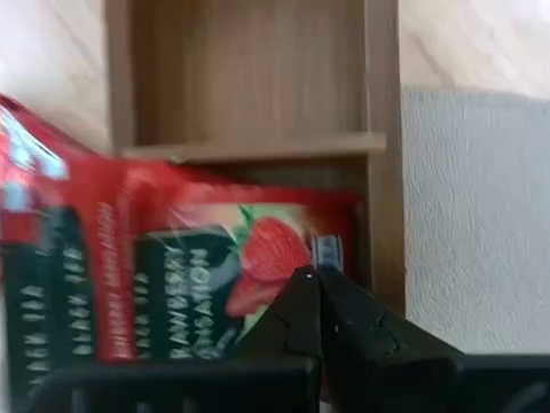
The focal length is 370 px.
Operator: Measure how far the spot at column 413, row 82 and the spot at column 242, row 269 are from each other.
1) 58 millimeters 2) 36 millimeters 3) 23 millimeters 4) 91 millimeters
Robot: 4
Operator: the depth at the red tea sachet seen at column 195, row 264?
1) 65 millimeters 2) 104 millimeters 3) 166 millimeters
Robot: 2
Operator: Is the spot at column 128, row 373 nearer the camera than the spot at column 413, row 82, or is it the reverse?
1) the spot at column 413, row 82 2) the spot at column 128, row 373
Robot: 2
